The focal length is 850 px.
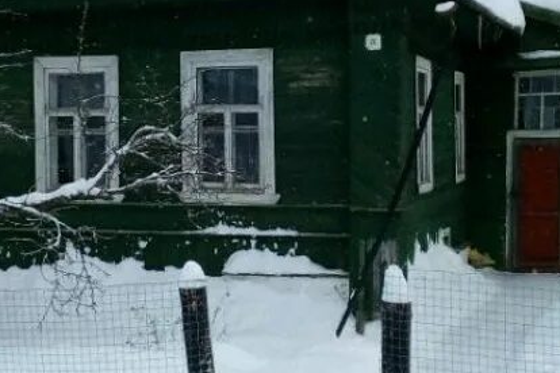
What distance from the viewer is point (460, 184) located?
1214cm

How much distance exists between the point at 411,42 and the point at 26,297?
4.76 meters

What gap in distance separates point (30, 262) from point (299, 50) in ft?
12.3

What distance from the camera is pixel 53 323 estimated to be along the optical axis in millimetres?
8239

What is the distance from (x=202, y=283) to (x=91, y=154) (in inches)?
187

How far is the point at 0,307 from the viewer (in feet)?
28.1

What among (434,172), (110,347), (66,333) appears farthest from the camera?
(434,172)

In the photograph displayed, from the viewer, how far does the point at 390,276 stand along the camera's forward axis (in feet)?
14.4

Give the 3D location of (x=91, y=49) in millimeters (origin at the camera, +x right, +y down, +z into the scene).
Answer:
(-2026, -1474, 9086)

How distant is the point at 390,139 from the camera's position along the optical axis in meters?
8.13

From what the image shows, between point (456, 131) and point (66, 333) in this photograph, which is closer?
point (66, 333)

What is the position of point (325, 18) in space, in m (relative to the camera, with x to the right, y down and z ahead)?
(0.44, -1.65, 8.39)

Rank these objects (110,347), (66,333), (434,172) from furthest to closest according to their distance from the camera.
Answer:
1. (434,172)
2. (66,333)
3. (110,347)

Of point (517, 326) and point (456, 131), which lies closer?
point (517, 326)

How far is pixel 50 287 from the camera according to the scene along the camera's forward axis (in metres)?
8.83

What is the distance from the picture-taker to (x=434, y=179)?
1026 cm

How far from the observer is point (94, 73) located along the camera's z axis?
30.1ft

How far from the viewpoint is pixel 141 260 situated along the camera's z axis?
8.97 m

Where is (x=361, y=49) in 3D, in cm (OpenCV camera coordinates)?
(78, -131, 815)

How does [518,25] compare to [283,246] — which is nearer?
[283,246]

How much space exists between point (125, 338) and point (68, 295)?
1.27 metres

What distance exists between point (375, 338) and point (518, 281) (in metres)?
4.30

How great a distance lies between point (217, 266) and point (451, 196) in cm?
398
